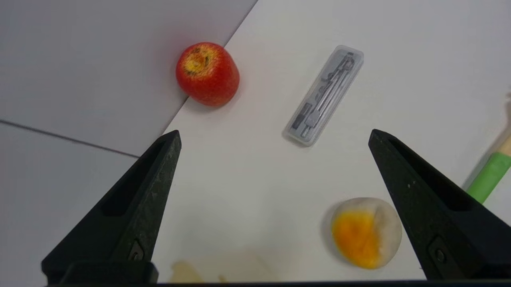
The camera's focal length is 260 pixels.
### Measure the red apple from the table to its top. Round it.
0.07 m

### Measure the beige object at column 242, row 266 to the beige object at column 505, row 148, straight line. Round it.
0.28 m

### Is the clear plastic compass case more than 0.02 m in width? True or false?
true

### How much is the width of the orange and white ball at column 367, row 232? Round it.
0.06 m

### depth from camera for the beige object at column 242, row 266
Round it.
0.30 m

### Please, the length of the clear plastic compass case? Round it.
0.13 m

